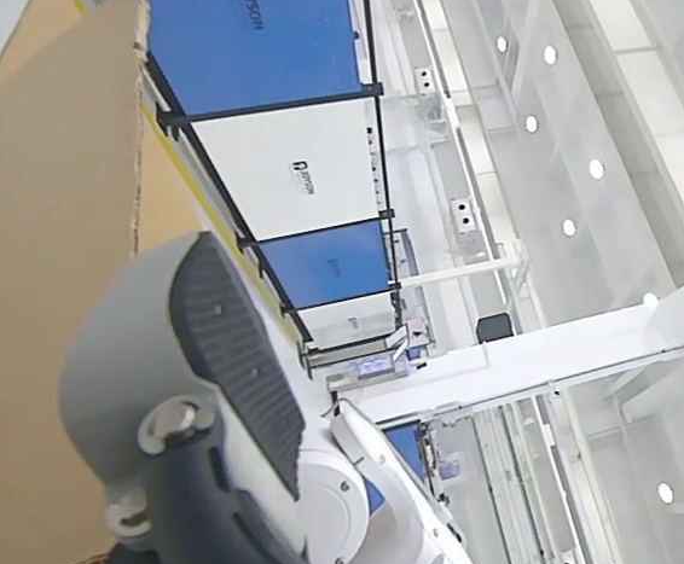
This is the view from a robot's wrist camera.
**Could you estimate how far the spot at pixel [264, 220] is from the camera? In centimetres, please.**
428.7cm.

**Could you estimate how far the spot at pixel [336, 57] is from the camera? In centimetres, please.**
300.7cm.

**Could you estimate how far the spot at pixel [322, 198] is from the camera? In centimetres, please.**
413.8cm.

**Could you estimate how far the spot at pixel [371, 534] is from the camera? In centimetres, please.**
37.4cm.

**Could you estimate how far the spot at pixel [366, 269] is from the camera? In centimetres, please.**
516.0cm.

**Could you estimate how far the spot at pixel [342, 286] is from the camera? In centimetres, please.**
537.7cm.

